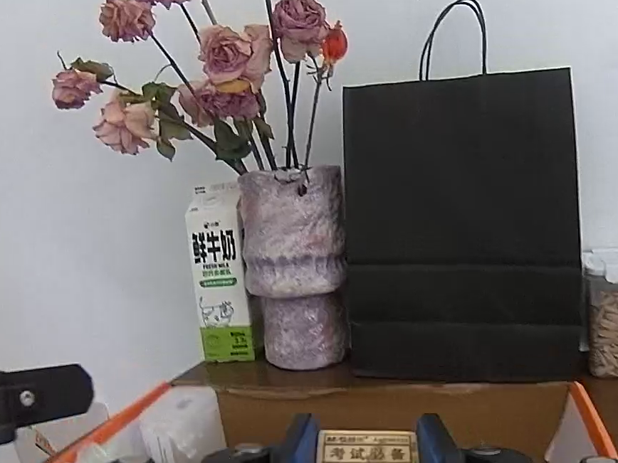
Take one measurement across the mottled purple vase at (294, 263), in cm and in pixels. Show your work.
Real size: about 24.4 cm
Edges: (290, 170), (300, 370)
Apparent size = sqrt((300 - 290)^2 + (370 - 170)^2) = 200 px
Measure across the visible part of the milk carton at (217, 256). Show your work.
Real size: about 23.6 cm
Edges: (210, 185), (228, 361)
Apparent size = sqrt((228 - 210)^2 + (361 - 185)^2) = 177 px
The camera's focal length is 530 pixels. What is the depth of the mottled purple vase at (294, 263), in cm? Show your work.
Distance from the camera = focal length * real size / apparent size = 530 * 24.4 / 200 = 64.7 cm
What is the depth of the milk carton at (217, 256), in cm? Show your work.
Distance from the camera = focal length * real size / apparent size = 530 * 23.6 / 177 = 70.7 cm
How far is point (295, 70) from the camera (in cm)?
52.4
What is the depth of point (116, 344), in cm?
89.6
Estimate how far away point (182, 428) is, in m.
0.332
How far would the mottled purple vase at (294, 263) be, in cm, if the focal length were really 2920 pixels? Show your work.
Distance from the camera = focal length * real size / apparent size = 2920 * 24.4 / 200 = 356.2 cm
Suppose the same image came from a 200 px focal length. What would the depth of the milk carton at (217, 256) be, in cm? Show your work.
Distance from the camera = focal length * real size / apparent size = 200 * 23.6 / 177 = 26.7 cm
